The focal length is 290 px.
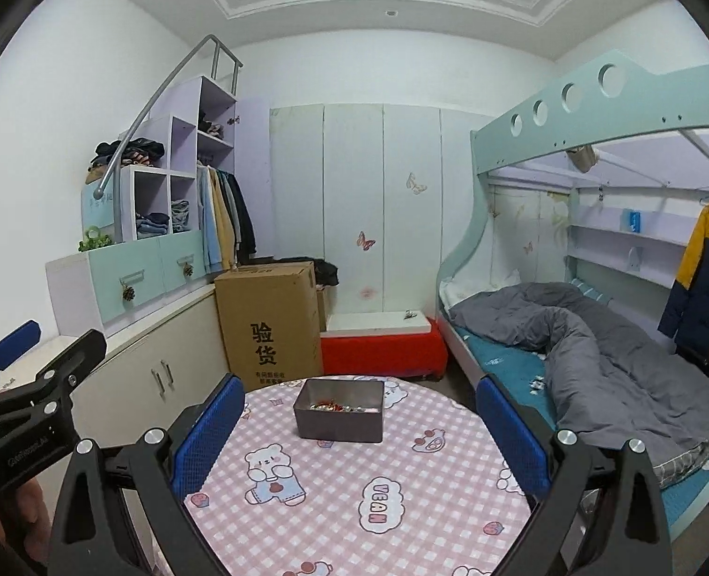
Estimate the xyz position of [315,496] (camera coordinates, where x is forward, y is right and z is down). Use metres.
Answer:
(0.320, -0.054, 0.284)

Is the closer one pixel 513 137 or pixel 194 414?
pixel 194 414

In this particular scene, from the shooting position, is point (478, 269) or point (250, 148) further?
point (478, 269)

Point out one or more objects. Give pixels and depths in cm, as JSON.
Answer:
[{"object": "grey duvet", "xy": [594, 365], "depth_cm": 70.8}, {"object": "red bench", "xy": [383, 350], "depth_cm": 169.3}, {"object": "tall cardboard box", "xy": [271, 327], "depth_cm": 129.5}]

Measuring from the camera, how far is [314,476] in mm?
359

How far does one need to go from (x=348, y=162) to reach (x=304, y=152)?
0.989ft

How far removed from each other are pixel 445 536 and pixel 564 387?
0.71 m

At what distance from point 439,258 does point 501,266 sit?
48.9 cm

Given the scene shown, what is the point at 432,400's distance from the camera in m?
0.53

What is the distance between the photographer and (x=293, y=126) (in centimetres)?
172.5

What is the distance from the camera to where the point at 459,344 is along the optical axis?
1487mm

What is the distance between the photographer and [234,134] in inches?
64.50

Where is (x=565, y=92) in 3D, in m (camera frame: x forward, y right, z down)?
(0.689, 0.803, -0.759)

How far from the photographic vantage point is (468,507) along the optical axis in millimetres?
275

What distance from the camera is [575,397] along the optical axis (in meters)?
0.61

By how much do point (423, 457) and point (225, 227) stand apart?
4.728 ft

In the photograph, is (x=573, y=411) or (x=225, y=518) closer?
(x=225, y=518)

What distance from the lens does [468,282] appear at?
192.7 centimetres
